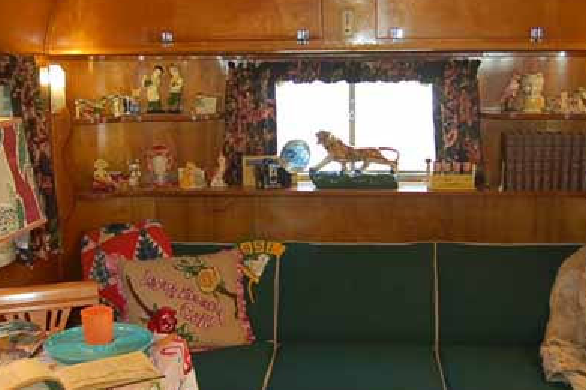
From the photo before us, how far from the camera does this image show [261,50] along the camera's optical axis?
3.58 meters

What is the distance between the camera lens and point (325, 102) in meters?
3.82

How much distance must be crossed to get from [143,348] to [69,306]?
2.74ft

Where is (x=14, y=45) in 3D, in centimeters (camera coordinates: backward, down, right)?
(-326, -66, -122)

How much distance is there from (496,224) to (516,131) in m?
0.49

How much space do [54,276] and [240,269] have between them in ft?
3.14

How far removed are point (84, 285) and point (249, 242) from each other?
1113 millimetres

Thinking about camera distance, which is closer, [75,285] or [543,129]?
[75,285]

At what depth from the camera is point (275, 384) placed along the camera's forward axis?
304cm

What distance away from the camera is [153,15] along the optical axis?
365cm

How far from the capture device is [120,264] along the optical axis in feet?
11.4

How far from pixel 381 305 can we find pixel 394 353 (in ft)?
0.85

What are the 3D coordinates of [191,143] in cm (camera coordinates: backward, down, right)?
(-386, -27, -53)

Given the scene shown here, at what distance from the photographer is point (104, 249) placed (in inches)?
143

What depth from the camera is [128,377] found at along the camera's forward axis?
1.82 m

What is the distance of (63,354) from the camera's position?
1.95 meters

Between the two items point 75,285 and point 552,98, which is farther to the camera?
point 552,98

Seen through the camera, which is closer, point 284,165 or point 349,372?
point 349,372

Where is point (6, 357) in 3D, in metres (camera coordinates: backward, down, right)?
(-2.00, 0.43, -0.76)

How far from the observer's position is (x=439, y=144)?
12.1ft

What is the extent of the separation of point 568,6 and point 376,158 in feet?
3.76
